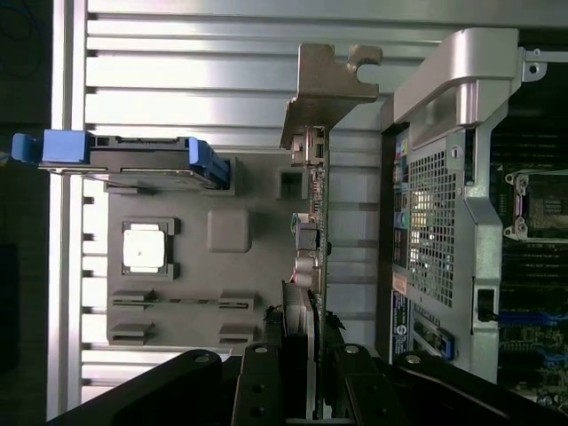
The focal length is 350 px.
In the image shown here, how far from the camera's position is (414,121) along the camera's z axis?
0.32m

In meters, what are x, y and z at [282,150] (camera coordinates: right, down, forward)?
(-0.001, -0.072, 0.378)

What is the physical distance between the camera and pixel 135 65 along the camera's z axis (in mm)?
379

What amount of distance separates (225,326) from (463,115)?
0.961 feet

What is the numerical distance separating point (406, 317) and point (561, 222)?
0.19m

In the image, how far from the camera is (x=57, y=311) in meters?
0.38

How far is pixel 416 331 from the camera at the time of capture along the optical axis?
340mm

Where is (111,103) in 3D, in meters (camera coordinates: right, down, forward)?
(-0.188, -0.124, 0.379)

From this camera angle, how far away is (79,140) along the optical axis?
21.8cm

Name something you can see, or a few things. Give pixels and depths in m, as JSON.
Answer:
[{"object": "gpu", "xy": [324, 195], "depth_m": 0.134}]

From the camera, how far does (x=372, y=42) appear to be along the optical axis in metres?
0.38

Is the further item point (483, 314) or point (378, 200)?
point (378, 200)

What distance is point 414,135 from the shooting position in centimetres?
31.8

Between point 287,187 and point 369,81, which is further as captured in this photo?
point 369,81

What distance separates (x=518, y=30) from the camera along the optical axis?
0.21 meters

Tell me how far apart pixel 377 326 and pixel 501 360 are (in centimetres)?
13.5

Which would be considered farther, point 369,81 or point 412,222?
point 369,81

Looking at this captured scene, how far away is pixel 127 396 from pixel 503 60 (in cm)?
25.2
